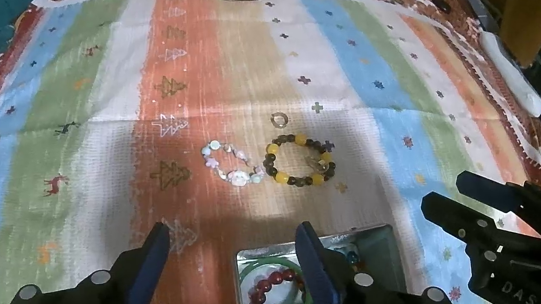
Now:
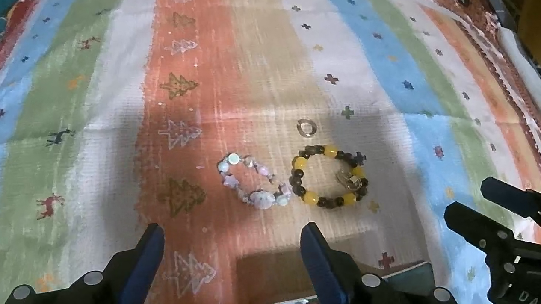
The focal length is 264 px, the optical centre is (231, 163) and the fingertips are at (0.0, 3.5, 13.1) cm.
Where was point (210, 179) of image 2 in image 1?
[194, 161]
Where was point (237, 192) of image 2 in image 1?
[217, 171]
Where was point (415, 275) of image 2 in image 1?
[378, 241]
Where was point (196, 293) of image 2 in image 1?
[179, 254]
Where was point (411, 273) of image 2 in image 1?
[373, 239]
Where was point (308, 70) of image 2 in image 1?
[282, 73]
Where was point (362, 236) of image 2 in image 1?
[330, 212]
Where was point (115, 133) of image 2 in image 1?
[115, 124]
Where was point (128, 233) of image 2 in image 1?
[124, 205]
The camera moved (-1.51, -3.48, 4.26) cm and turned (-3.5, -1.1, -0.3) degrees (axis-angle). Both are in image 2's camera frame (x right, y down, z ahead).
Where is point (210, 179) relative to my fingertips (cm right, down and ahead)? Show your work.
Same point in image 1: (194, 161)
Lens distortion: small
Corrected for the turn = (194, 161) rotated by (3.5, 1.1, 0.3) degrees = (199, 145)
Disparity in y = 145 - 179 = -34 px
Pixels from centre = 145 - 163 = -18 px
Depth = (focal length * move down - pixels from centre * move ahead) / disparity = (264 * (-3.48) - (-18) * 4.26) / (-34) = (-918.72 - (-76.68)) / (-34) = -842.04 / (-34) = 24.8 cm
Right of the camera = (x - centre x) * depth / focal length = (210 - 231) * 24.8 / 264 = -2.0 cm
Down from the camera = (y - centre y) * depth / focal length = (179 - 163) * 24.8 / 264 = 1.5 cm
From the fingertips = (right, down, depth) - fingertips = (-2.0, 1.5, 24.8) - (0.0, 3.5, 13.1) = (-2.0, -2.0, 11.7) cm
Between the fingers? no
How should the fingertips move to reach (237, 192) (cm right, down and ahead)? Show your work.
Same point in image 1: (217, 171)
Lens distortion: small
Corrected for the turn = (217, 171) rotated by (3.5, 1.1, 0.3) degrees = (222, 155)
Disparity in y = 155 - 192 = -37 px
Pixels from centre = 155 - 163 = -8 px
Depth = (focal length * move down - pixels from centre * move ahead) / disparity = (264 * (-3.48) - (-8) * 4.26) / (-37) = (-918.72 - (-34.08)) / (-37) = -884.64 / (-37) = 23.9 cm
Right of the camera = (x - centre x) * depth / focal length = (237 - 231) * 23.9 / 264 = 0.5 cm
Down from the camera = (y - centre y) * depth / focal length = (192 - 163) * 23.9 / 264 = 2.6 cm
From the fingertips = (right, down, depth) - fingertips = (0.5, 2.6, 23.9) - (0.0, 3.5, 13.1) = (0.5, -0.9, 10.8) cm
Between the fingers? no
